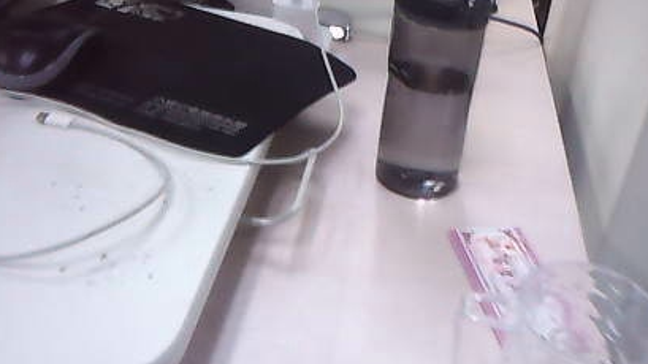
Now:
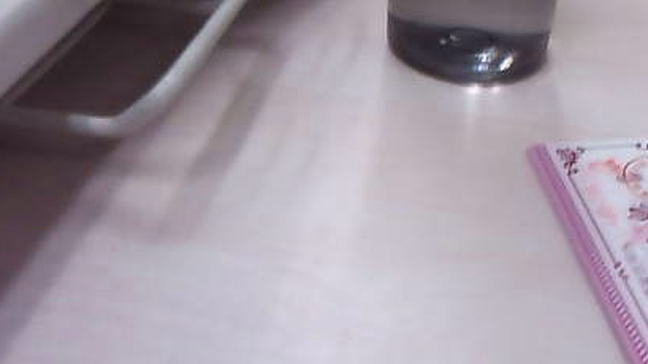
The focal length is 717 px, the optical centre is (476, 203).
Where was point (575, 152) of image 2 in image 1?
[470, 233]
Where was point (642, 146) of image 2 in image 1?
[501, 231]
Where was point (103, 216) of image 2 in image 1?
[264, 262]
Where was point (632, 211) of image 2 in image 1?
[494, 260]
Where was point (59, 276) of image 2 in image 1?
[255, 285]
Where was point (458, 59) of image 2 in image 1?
[414, 186]
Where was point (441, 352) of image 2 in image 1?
[413, 314]
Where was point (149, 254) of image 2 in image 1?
[289, 277]
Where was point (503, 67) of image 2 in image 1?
[435, 190]
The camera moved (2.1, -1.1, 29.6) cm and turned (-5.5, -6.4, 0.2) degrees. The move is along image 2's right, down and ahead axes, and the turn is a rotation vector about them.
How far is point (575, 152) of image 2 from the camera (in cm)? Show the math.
Match in image 1: (470, 233)
Lens distortion: small
With the camera's turn undone = (470, 233) rotated by (5.5, 6.4, -0.2) degrees = (550, 164)
Disparity in x = 550 - 575 = -25 px
Pixels from centre = 550 - 476 = 74 px
Depth = (focal length × move right - pixels from centre × move ahead) / disparity = (717 × 2.1 - 74 × 29.6) / (-25) = (1505.7 - 2190.4) / (-25) = -684.7 / (-25) = 27.4 cm
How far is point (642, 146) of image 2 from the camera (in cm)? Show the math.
Match in image 1: (501, 231)
Lens distortion: small
With the camera's turn undone = (501, 231) rotated by (5.5, 6.4, -0.2) degrees = (582, 162)
Disparity in x = 582 - 642 = -60 px
Pixels from centre = 582 - 476 = 106 px
Depth = (focal length × move right - pixels from centre × move ahead) / disparity = (717 × 2.1 - 106 × 29.6) / (-60) = (1505.7 - 3137.6) / (-60) = -1631.9 / (-60) = 27.2 cm
